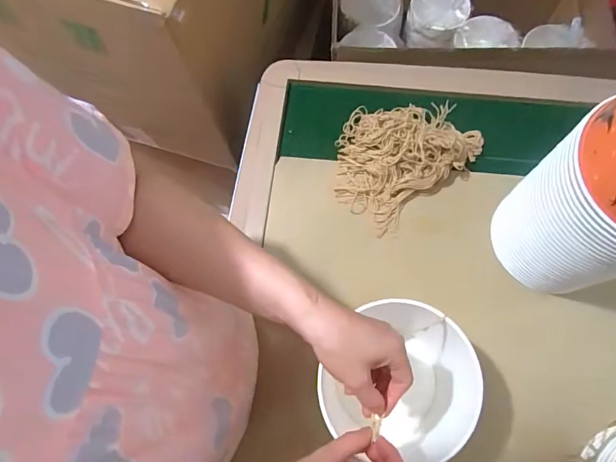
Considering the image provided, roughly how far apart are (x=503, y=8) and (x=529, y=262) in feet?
3.463

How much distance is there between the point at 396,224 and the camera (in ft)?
1.918

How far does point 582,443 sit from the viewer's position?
46.4 cm

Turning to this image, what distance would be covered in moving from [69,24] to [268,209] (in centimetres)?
39.6

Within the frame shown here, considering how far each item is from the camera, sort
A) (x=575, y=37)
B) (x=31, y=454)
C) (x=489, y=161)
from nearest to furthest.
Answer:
1. (x=31, y=454)
2. (x=489, y=161)
3. (x=575, y=37)

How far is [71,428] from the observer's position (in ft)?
0.770

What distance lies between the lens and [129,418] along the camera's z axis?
10.71 inches

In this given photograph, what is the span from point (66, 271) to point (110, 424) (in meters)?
0.101

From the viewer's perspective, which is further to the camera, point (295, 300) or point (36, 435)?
point (295, 300)

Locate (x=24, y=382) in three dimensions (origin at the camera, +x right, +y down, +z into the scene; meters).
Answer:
(-0.145, 0.079, 0.215)

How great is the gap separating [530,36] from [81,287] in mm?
1178

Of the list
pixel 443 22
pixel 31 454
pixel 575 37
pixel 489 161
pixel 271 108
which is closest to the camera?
pixel 31 454

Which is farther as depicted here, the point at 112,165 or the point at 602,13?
the point at 602,13

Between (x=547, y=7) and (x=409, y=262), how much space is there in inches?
42.26

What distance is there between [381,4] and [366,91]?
0.577 meters

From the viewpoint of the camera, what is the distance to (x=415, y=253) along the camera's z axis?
22.56 inches

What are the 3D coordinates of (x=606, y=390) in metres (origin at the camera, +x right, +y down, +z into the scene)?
(0.387, 0.207, 0.487)

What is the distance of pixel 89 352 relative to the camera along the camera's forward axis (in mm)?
249

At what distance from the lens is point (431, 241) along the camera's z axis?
57.9 centimetres

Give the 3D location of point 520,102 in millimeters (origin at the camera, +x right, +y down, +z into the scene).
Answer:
(347, -208, 639)

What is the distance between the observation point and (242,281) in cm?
33.8

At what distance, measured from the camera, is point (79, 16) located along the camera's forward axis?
0.617m

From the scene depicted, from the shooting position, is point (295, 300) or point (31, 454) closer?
point (31, 454)
